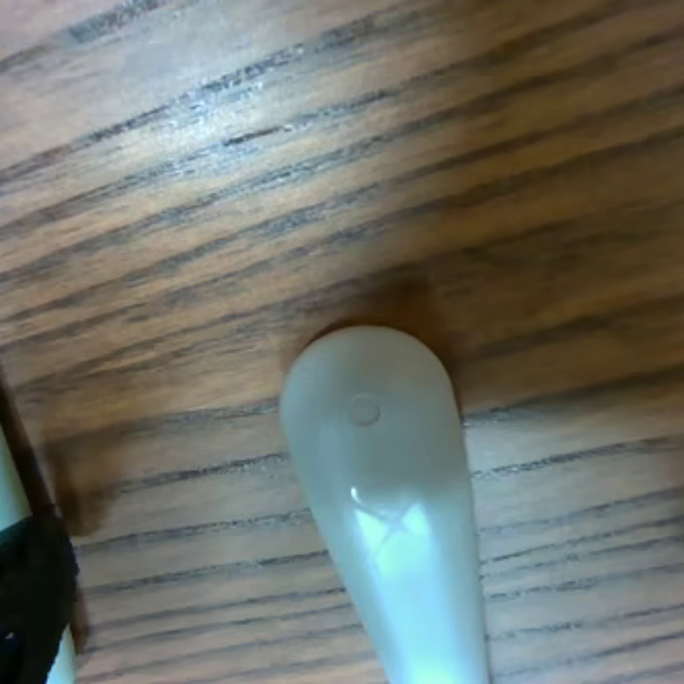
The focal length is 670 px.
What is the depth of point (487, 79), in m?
0.072
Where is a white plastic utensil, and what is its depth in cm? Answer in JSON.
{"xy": [368, 405], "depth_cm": 8.2}
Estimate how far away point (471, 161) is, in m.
0.076
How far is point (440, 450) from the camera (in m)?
0.086
